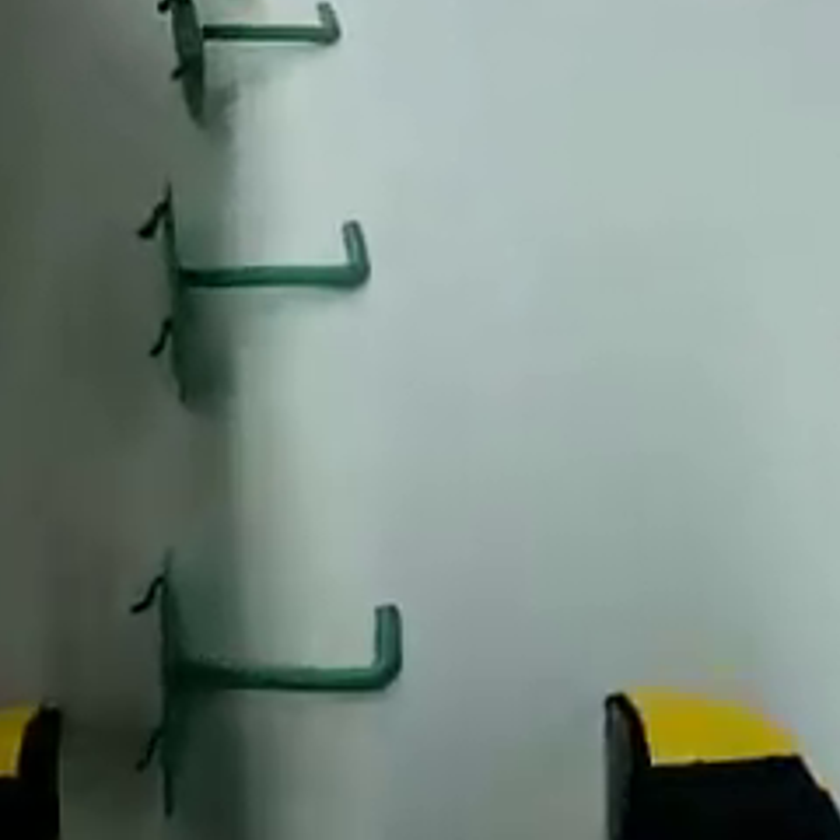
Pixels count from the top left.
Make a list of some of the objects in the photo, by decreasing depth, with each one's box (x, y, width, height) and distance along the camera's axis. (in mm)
- green metal hook: [136, 186, 235, 213]; 151 mm
- green metal hook: [133, 556, 269, 260]; 123 mm

